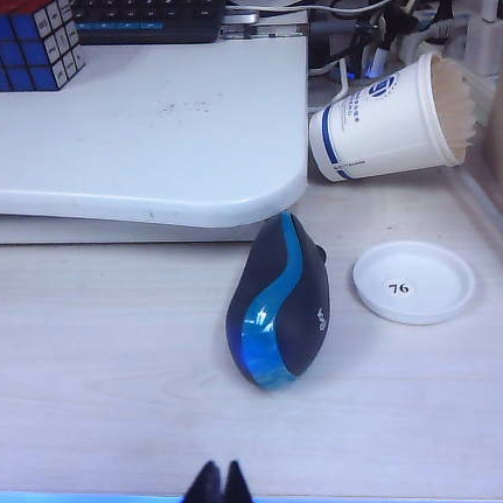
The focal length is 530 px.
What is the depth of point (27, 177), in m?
0.326
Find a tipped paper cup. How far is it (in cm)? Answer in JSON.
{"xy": [392, 117], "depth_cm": 34.6}
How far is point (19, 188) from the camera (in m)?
0.318
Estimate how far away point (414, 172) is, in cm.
41.5
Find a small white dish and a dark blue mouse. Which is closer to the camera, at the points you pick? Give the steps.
Small white dish: at (413, 283), depth ≈ 31.8 cm
Dark blue mouse: at (280, 301), depth ≈ 24.5 cm
Depths: 24.5 < 31.8
Closer to the camera: dark blue mouse
